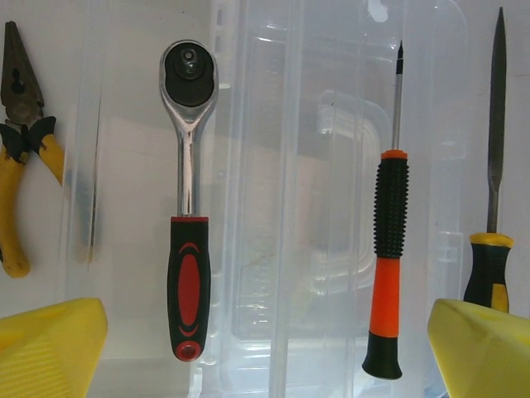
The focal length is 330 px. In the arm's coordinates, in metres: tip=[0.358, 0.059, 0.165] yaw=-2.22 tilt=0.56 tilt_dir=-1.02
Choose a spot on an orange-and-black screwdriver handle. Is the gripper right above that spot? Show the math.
Orange-and-black screwdriver handle: pixel (379, 364)
Where the gripper would land: (222, 255)
Gap right in the picture ~ 0.055 m
Gap up in the picture ~ -0.033 m
Picture right, in the arm's axes = (cos(yaw), sin(yaw)) = (cos(-2.22), sin(-2.22)) = (-0.605, -0.797)
Picture up, in the arm's axes = (-sin(yaw), cos(yaw)) = (0.797, -0.605)
Move = gap right * picture right + gap up * picture up = 0.055 * (-0.605, -0.797) + (-0.033) * (0.797, -0.605) = (-0.060, -0.024) m
New position = tip + move = (0.358, 0.059) + (-0.060, -0.024) = (0.298, 0.035) m
Distance to move = sqrt((-0.060)**2 + (-0.024)**2) = 0.065 m
Lined up (within 0.02 m)? 0.065 >= 0.02, so no
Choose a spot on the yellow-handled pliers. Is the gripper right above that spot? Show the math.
Yellow-handled pliers: pixel (26, 132)
Where the gripper would land: (222, 255)
Gap right in the picture ~ -0.127 m
Gap up in the picture ~ 0.081 m
Picture right, in the arm's axes = (cos(yaw), sin(yaw)) = (cos(-2.22), sin(-2.22)) = (-0.605, -0.797)
Picture up, in the arm's axes = (-sin(yaw), cos(yaw)) = (0.797, -0.605)
Move = gap right * picture right + gap up * picture up = -0.127 * (-0.605, -0.797) + 0.081 * (0.797, -0.605) = (0.141, 0.052) m
New position = tip + move = (0.358, 0.059) + (0.141, 0.052) = (0.499, 0.111) m
Distance to move = sqrt(0.141**2 + 0.052**2) = 0.150 m
Lined up (within 0.02 m)? 0.150 >= 0.02, so no
